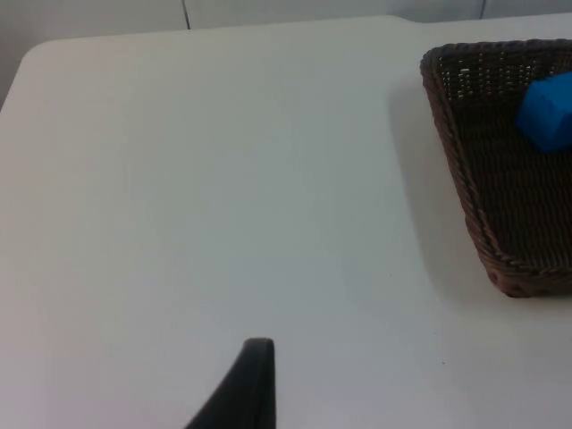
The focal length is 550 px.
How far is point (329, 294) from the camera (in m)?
0.464
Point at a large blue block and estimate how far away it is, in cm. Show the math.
Pixel: (547, 111)
Endpoints: (543, 79), (543, 150)
Size in the image = 150 - 79 = 71 px
Physical size ≈ 6.8 cm
Distance = focal length * physical size / size in the image = 550 * 6.8 / 71 = 52.7 cm
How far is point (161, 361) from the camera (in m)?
0.430
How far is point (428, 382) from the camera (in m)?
0.412
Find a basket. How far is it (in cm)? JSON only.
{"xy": [465, 188], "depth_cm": 44.9}
